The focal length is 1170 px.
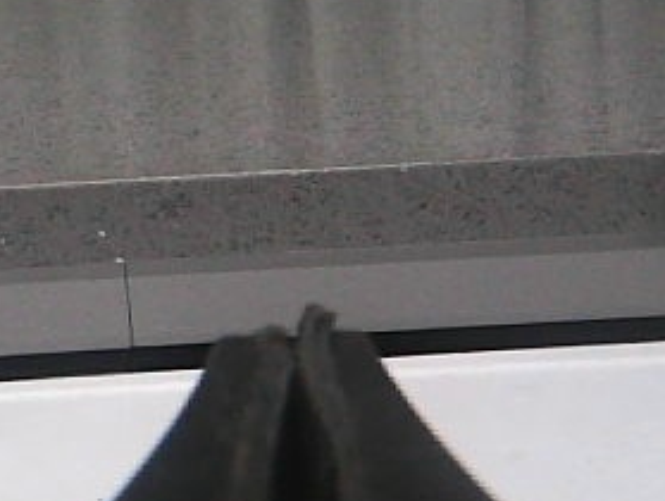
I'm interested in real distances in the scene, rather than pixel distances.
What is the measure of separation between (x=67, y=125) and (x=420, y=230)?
19.4 cm

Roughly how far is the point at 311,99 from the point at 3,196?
0.600 feet

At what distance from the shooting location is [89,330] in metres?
0.554

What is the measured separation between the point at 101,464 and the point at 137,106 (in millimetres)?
210

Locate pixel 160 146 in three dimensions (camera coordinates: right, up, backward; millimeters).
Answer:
(-82, 49, -553)

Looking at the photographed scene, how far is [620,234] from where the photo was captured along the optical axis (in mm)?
537

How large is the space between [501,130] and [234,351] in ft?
1.491

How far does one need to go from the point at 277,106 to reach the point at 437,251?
127 mm

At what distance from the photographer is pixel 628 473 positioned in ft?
1.546

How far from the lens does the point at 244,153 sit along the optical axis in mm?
538

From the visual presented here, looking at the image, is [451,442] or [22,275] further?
[22,275]

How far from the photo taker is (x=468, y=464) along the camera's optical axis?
0.479 meters

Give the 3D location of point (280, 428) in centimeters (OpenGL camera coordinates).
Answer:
(-0.5, -1.6, -10.5)

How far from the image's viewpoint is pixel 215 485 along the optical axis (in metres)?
0.089

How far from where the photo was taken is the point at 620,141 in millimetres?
534

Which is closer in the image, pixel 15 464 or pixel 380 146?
pixel 15 464

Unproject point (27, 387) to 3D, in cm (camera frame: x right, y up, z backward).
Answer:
(-14.1, -6.3, -54.4)

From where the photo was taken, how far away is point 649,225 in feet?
1.754

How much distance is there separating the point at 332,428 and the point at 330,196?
422 millimetres

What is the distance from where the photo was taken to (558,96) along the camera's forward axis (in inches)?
23.88

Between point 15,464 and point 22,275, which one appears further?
point 22,275
